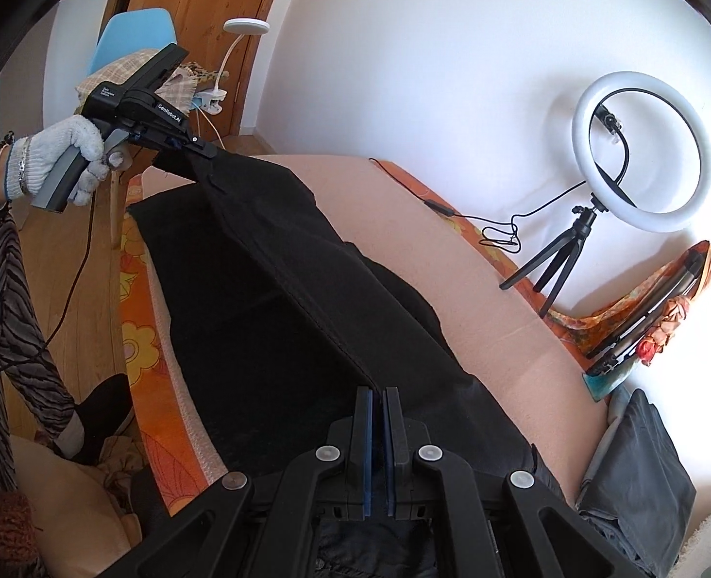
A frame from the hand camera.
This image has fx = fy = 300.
Please determine how far apart the surface at <367, 79> and the surface at <430, 513> are. -> approximately 98.7 cm
Is the surface at <572, 203> further back in the scene than the surface at <391, 460>? Return a boolean. -> true
Along the viewing direction, how far away is the surface at <199, 118>? -> approximately 110.5 cm
Range to the surface at <234, 145>? -> approximately 134.5 cm
Who's farther from the camera here, the surface at <126, 330> or the surface at <430, 513>? -> the surface at <126, 330>
Is the surface at <367, 79> in excess of 60 cm from the lens? Return a boolean. -> true
